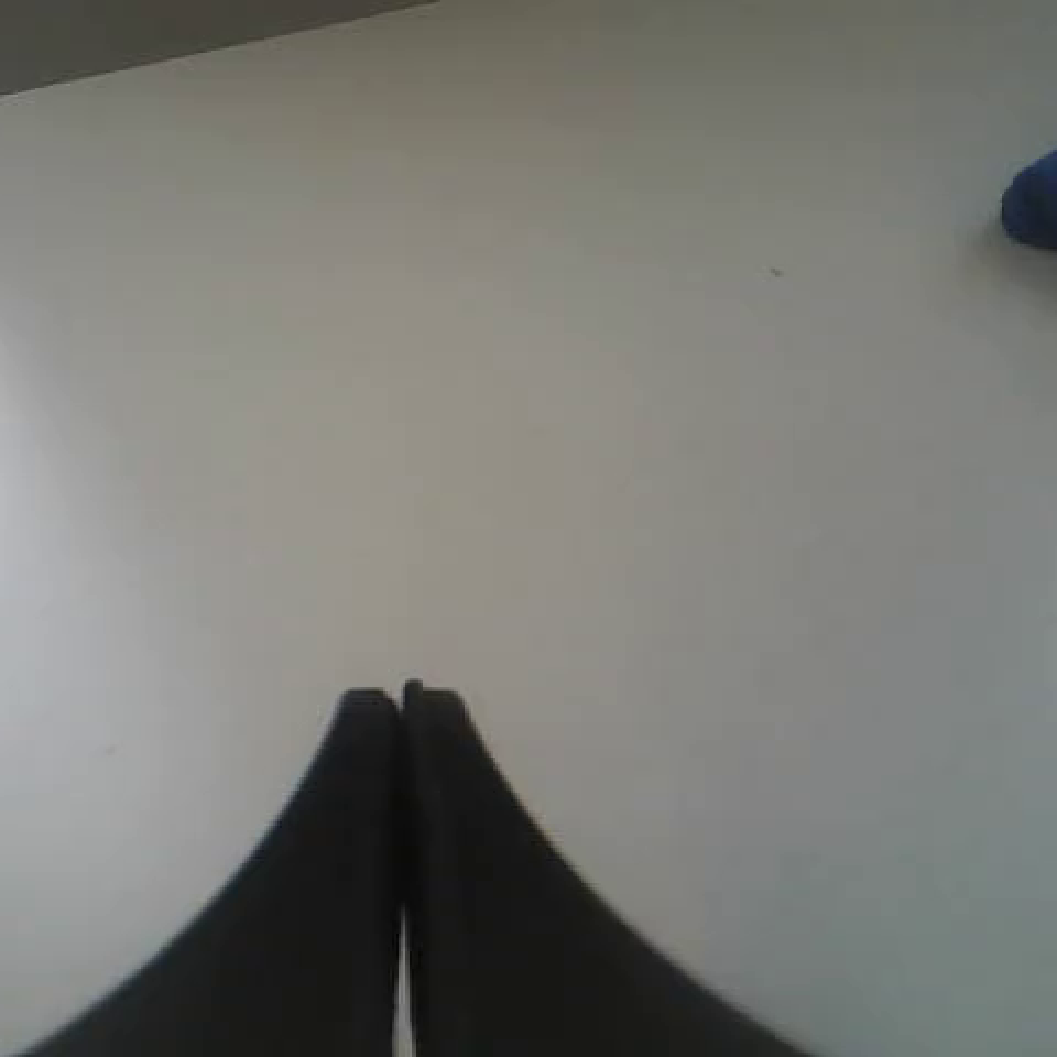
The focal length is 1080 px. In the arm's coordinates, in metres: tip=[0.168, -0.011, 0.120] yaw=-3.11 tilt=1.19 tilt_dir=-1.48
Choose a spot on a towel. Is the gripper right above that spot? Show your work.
Towel: at (1055, 203)
Going straight down, the gripper lands: below the picture
Offset right in the picture ≈ 0.200 m
Offset up in the picture ≈ 0.250 m
Picture right, in the arm's axes = (cos(yaw), sin(yaw)) = (cos(-3.11), sin(-3.11)) = (-1.000, -0.032)
Picture up, in the arm's axes = (-sin(yaw), cos(yaw)) = (0.032, -1.000)
Move = offset right × picture right + offset up × picture up = 0.200 × (-1.000, -0.032) + 0.250 × (0.032, -1.000) = (-0.192, -0.256) m
Target = tip + move = (0.168, -0.011) + (-0.192, -0.256) = (-0.024, -0.267) m
Length of the move = √((-0.192)² + (-0.256)²) = 0.320 m
Lined up (within 0.02 m)? 0.320 ≥ 0.02, so no
